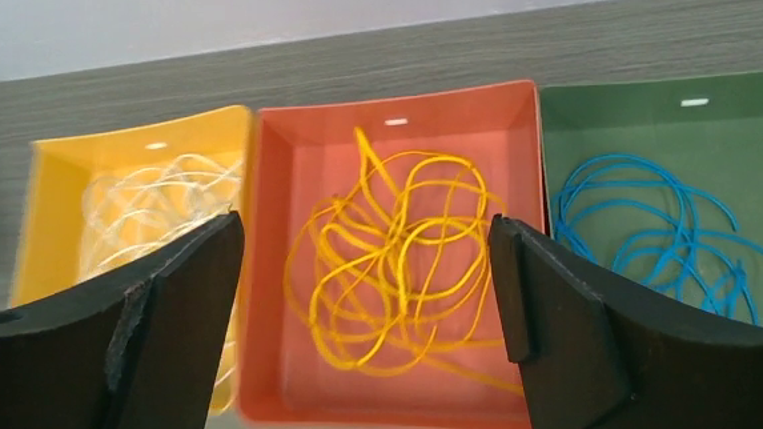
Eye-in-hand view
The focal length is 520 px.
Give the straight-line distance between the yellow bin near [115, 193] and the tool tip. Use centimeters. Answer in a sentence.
The distance from the fingertips to the yellow bin near [115, 193] is 36.5 centimeters.

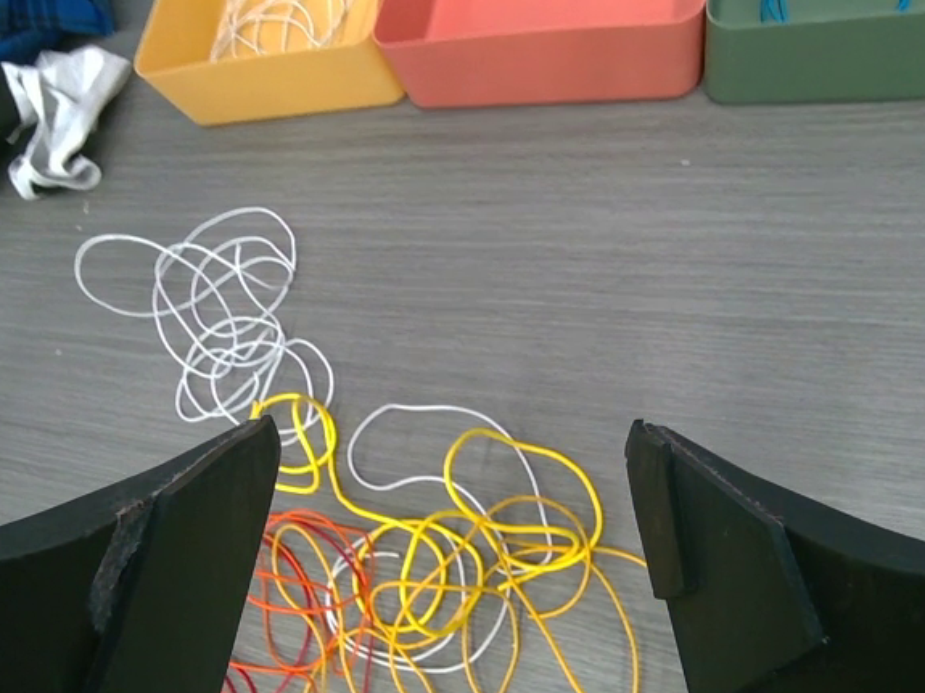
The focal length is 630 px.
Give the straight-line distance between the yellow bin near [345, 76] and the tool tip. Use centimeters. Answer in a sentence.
The distance from the fingertips to the yellow bin near [345, 76] is 32.2 centimeters.

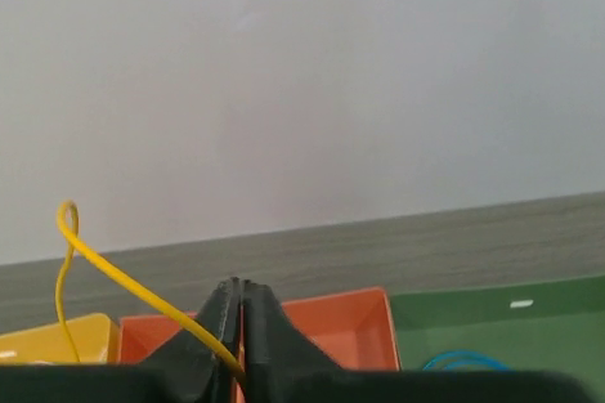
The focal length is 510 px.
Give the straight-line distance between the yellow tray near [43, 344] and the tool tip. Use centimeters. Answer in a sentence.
The distance from the fingertips to the yellow tray near [43, 344] is 27.7 centimeters.

